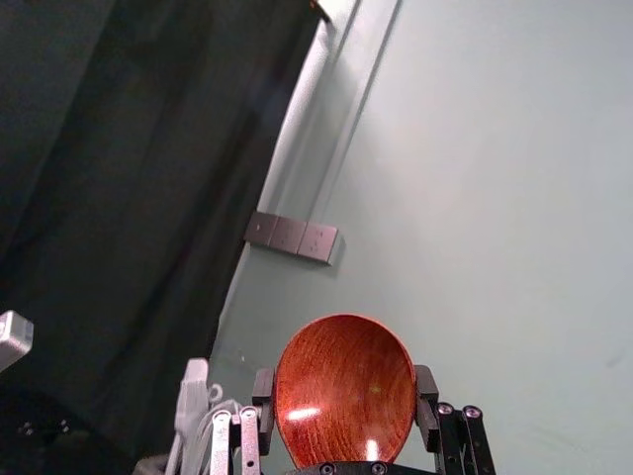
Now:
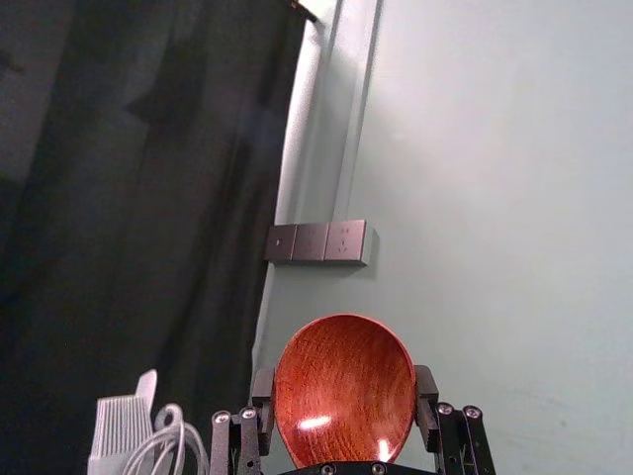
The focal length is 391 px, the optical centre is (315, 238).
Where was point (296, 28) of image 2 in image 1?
[310, 23]
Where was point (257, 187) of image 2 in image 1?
[248, 173]
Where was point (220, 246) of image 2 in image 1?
[208, 222]
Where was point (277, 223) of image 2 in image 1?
[259, 209]
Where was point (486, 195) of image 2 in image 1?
[436, 233]
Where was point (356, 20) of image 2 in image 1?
[366, 36]
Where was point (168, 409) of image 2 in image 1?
[214, 387]
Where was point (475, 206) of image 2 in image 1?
[426, 240]
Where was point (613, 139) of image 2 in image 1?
[535, 217]
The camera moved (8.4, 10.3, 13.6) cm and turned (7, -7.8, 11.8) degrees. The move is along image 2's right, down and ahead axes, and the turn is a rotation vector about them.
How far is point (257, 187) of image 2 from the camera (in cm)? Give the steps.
Match in image 1: (248, 173)
Lens distortion: small
Without the rotation = (248, 173) rotated by (-7, 7.8, -11.8) degrees = (295, 231)
Parallax in y = 231 - 187 = 44 px
Pixels from centre = 231 - 238 = -7 px
Depth = (focal length * move down - pixels from centre * move ahead) / parallax = (391 * 10.3 - (-7) * 13.6) / 44 = (4027.3 - (-95.2)) / 44 = 4122.5 / 44 = 93.7 cm
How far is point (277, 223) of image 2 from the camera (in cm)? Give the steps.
Match in image 1: (259, 209)
Lens distortion: small
Without the rotation = (259, 209) rotated by (-7, 7.8, -11.8) degrees = (313, 263)
Parallax in y = 263 - 223 = 40 px
Pixels from centre = 263 - 238 = 25 px
Depth = (focal length * move down - pixels from centre * move ahead) / parallax = (391 * 10.3 - 25 * 13.6) / 40 = (4027.3 - 340) / 40 = 3687.3 / 40 = 92.2 cm
